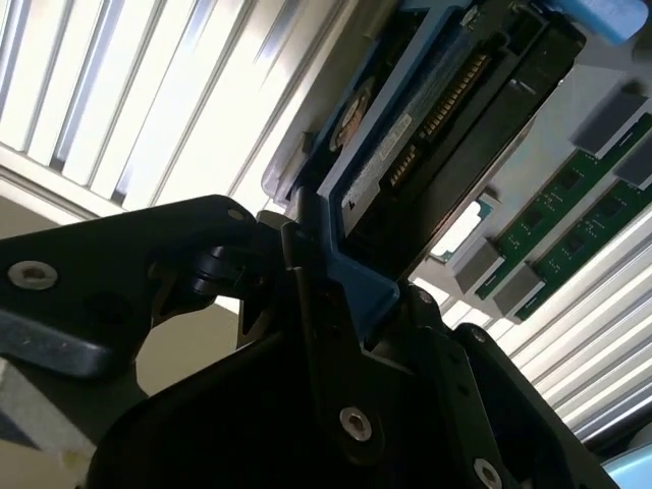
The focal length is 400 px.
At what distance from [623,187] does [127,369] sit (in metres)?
0.272

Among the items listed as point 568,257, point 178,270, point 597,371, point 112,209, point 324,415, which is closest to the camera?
point 324,415

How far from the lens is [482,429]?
0.075 metres

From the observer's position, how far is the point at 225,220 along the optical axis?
0.337 ft

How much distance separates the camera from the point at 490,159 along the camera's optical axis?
0.364 feet

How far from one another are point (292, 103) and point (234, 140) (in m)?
0.042

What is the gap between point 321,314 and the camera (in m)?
0.084

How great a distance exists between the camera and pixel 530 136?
0.235 m

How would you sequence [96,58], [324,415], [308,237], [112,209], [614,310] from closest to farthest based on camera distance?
[324,415], [308,237], [96,58], [112,209], [614,310]

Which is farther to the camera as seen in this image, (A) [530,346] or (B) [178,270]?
(A) [530,346]

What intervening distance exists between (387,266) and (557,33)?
0.076 meters

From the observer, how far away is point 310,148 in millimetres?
210

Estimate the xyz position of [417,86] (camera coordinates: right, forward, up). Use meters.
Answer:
(0.029, 0.127, 0.050)

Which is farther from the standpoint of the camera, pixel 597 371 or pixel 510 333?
pixel 597 371

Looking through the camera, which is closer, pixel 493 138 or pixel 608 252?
pixel 493 138

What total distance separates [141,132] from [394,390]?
227 millimetres

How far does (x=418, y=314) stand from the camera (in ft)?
0.370

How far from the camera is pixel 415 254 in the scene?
123 mm

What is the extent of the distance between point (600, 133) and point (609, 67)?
0.035 meters

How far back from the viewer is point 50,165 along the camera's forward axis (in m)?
0.255

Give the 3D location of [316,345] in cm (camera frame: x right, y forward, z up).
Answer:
(-0.2, 7.5, -1.9)

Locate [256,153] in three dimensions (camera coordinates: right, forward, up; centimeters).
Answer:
(-4.3, 24.9, 5.6)

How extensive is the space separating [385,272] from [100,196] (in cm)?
22.0
